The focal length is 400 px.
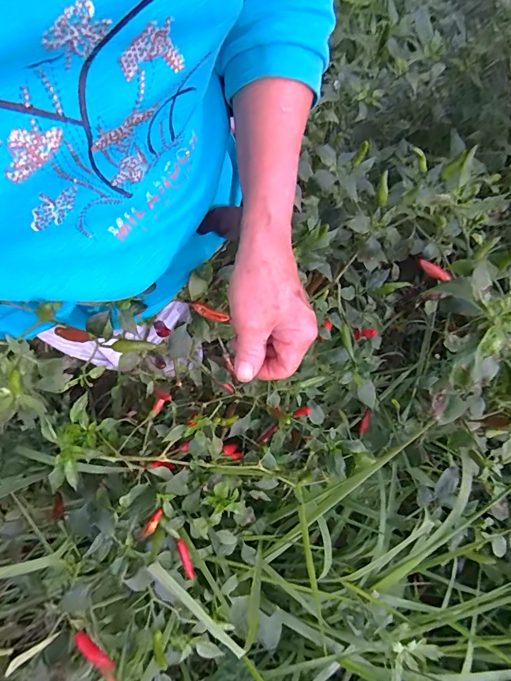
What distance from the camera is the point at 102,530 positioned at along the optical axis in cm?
42.2

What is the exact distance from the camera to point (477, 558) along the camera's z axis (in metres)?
0.484

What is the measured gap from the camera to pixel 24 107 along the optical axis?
167 mm

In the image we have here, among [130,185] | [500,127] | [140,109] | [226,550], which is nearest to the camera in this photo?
[140,109]

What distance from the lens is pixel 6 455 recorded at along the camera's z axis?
22.42 inches

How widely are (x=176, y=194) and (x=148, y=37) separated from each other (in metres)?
0.109

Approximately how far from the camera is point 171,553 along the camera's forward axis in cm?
47.9

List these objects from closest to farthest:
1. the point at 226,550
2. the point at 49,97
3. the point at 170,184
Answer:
the point at 49,97
the point at 170,184
the point at 226,550

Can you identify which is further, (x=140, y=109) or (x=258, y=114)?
(x=258, y=114)

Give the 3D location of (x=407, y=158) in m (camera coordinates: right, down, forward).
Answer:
(0.263, -0.315, 0.695)

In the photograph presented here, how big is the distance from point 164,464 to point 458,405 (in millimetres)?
352

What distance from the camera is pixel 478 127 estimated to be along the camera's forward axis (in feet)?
2.560

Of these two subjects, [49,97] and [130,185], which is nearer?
[49,97]

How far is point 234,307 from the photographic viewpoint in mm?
270

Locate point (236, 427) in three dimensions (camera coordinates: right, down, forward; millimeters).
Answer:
(-23, 105, 486)

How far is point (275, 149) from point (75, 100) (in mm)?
123

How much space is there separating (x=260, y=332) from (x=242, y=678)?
555 mm

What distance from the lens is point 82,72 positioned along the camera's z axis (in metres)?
0.175

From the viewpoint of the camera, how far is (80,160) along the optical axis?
0.198 metres

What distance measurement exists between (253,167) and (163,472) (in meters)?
0.372

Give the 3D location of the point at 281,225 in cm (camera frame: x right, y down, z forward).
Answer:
(1.7, -7.6, 26.5)

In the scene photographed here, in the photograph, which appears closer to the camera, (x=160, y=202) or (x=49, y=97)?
(x=49, y=97)

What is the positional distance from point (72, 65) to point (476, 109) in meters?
0.858
